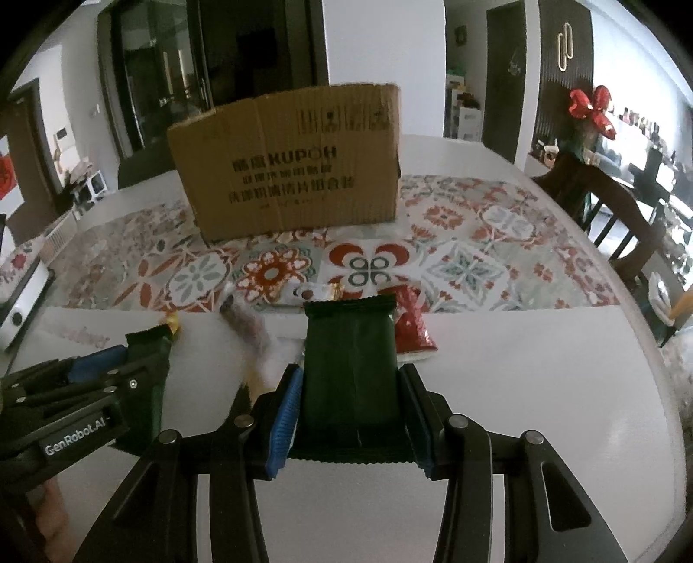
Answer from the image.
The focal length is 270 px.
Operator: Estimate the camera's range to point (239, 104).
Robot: Roughly 17.5 centimeters from the viewpoint.
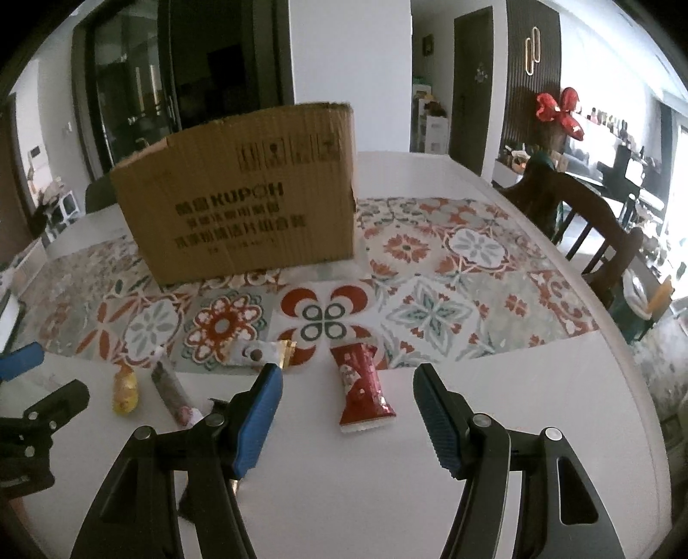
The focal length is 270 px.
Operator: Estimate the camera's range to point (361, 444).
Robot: Roughly 14.4 centimeters from the viewpoint.
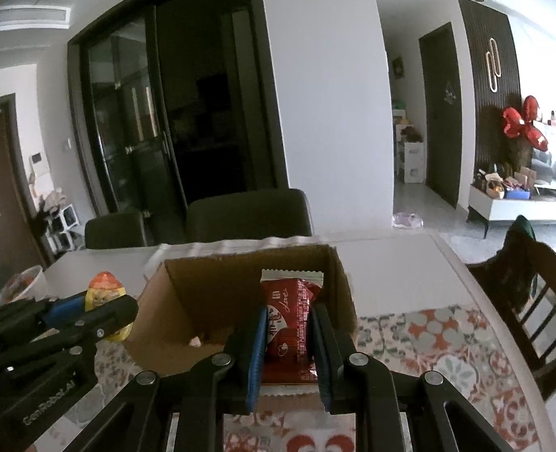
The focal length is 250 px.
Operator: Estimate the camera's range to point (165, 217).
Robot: Roughly 173.8 centimeters from the viewpoint.
